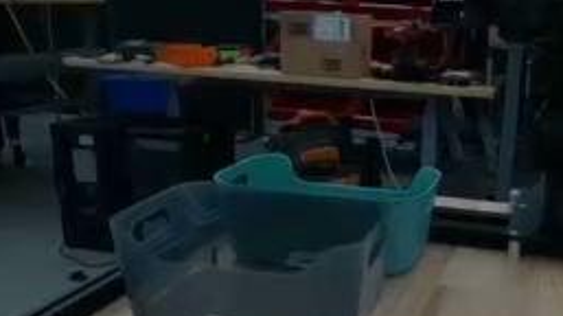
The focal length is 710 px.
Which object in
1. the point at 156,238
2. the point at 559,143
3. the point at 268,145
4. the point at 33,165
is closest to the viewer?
the point at 156,238

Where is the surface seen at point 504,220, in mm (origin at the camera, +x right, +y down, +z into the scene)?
(246, 67, 758)

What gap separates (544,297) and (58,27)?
13.283 ft

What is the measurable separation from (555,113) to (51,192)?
3.678m

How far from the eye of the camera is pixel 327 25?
288.1 centimetres

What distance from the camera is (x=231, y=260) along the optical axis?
685 millimetres

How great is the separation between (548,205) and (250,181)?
12.22 inches

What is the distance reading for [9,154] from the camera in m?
4.649

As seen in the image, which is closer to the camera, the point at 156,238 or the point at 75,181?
the point at 156,238

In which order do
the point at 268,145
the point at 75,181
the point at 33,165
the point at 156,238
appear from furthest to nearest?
the point at 33,165
the point at 75,181
the point at 268,145
the point at 156,238

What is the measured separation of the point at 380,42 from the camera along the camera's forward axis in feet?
10.311

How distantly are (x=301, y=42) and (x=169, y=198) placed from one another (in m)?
2.337

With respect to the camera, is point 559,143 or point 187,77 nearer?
point 559,143

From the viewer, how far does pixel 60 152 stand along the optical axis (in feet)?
10.578

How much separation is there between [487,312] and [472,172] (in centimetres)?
257.5

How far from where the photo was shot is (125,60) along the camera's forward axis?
3326 mm

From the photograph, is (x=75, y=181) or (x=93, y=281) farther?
(x=75, y=181)

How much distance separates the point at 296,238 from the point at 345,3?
3204mm

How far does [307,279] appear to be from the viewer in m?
0.505

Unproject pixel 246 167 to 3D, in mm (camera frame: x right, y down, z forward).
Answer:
(-32, 12, 758)

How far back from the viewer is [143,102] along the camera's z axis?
3.518 metres

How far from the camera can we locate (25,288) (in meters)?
2.810

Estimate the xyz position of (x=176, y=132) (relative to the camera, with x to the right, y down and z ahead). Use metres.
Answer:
(-0.398, -0.090, 3.056)
